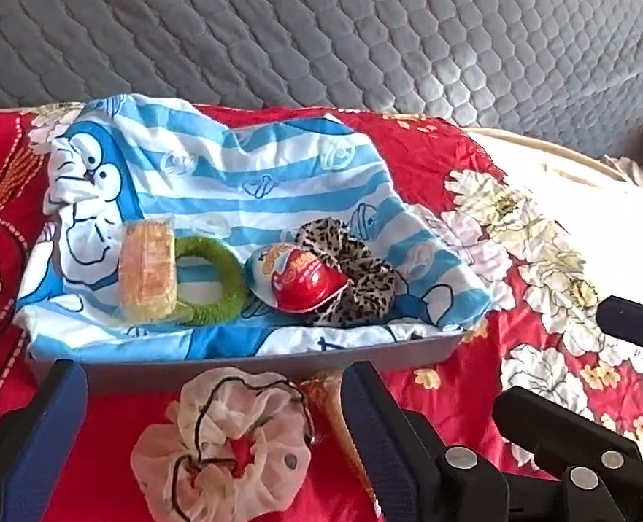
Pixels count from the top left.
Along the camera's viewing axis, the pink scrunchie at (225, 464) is 216 millimetres out.
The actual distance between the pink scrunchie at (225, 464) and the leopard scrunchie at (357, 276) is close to 186 millimetres.
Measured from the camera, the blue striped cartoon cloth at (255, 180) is 414 millimetres away.
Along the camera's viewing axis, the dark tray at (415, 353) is 318 millimetres out.
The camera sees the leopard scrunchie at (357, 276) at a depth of 358 millimetres.
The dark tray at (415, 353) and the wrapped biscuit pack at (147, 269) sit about 197 millimetres from each other.
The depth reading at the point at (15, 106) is 500 millimetres.
